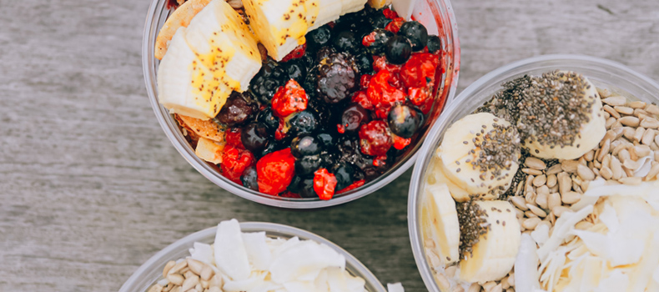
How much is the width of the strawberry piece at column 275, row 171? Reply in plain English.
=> I'd put it at 1.5 cm.
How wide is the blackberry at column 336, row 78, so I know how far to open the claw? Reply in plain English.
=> It's about 1.6 cm across.
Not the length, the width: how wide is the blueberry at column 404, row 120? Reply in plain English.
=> It measures about 1.3 cm.
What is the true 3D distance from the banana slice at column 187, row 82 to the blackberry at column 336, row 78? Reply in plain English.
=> About 5.6 cm, straight-line.
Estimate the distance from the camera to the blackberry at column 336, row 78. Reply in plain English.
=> Roughly 19.9 cm.
